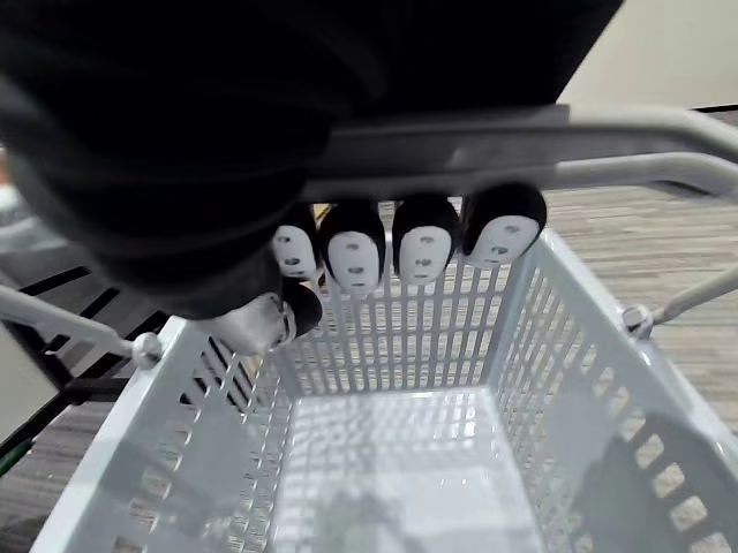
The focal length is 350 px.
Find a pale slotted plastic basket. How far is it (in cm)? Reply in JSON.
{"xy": [477, 409], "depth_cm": 36.6}
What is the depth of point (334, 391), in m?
0.391
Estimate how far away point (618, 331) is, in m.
0.166
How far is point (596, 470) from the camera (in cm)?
17.7
